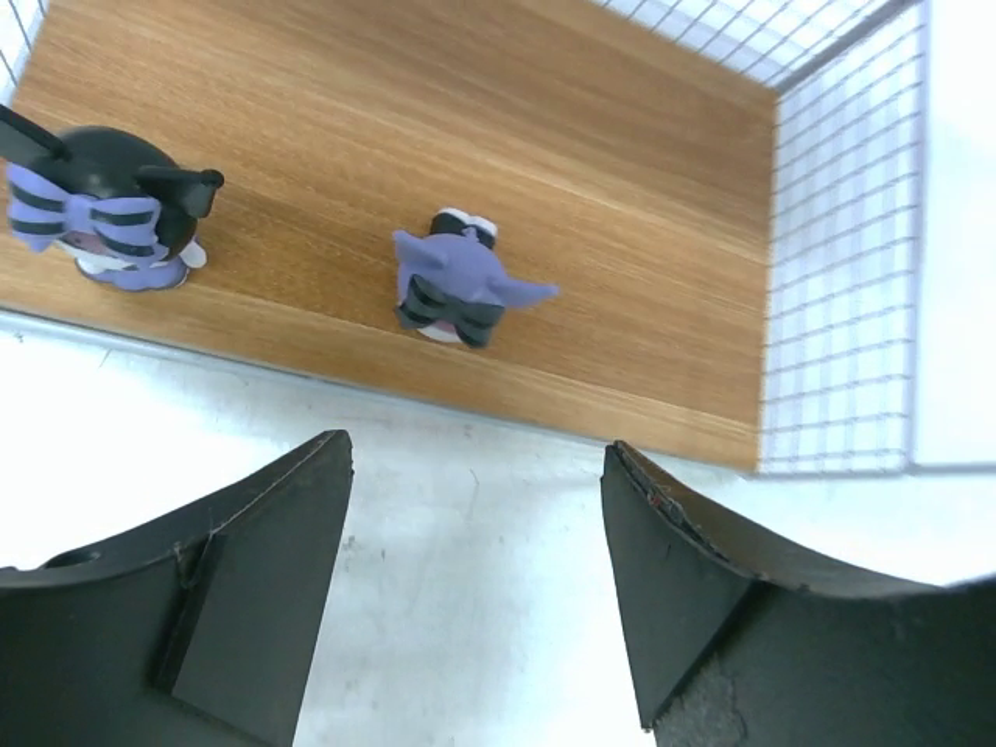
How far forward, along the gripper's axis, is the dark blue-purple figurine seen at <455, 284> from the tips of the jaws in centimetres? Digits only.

5.5

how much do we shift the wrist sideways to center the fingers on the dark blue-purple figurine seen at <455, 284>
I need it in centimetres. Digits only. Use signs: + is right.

-0.7

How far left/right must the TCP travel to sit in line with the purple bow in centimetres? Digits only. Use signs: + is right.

-9.2

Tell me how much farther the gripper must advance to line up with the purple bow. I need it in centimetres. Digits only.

2.7

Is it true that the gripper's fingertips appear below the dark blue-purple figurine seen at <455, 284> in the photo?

yes

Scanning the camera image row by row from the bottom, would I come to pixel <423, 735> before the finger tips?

yes

